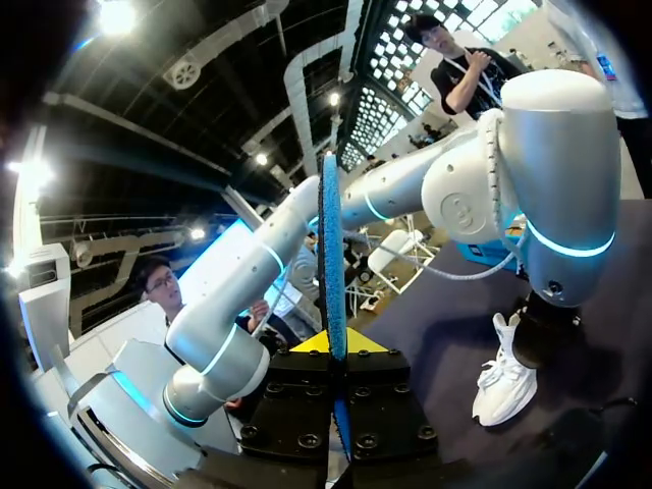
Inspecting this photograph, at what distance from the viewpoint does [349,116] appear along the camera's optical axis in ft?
21.090

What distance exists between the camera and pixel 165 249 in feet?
16.242

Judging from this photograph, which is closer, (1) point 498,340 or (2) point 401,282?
(1) point 498,340

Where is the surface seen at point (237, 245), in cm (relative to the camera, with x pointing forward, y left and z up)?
(175.4, 91.2, 4.9)

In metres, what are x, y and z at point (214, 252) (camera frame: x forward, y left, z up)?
(1.658, 1.110, -0.014)

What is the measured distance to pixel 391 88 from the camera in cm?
517.7

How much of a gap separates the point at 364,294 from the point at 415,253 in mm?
1039

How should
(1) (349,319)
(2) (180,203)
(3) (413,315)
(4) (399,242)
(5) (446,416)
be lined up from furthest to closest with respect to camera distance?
(2) (180,203)
(1) (349,319)
(4) (399,242)
(3) (413,315)
(5) (446,416)

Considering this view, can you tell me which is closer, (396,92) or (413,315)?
(413,315)

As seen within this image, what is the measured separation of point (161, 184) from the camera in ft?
11.380

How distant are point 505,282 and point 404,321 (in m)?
0.412

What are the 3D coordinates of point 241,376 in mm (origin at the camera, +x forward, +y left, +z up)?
(284, 164, -209)

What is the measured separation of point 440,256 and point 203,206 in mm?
6755

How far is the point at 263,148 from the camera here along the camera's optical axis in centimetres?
559.1

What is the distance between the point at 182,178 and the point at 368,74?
20.361 feet

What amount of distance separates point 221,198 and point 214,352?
6918 mm

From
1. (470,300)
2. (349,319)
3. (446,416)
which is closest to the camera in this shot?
(446,416)

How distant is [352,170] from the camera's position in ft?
22.780

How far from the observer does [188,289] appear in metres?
1.527

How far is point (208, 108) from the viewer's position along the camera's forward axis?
2.999m

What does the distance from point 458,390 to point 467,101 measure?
100.6 cm

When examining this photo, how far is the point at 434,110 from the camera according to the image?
5.152 meters

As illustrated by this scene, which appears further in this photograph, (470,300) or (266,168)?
(266,168)
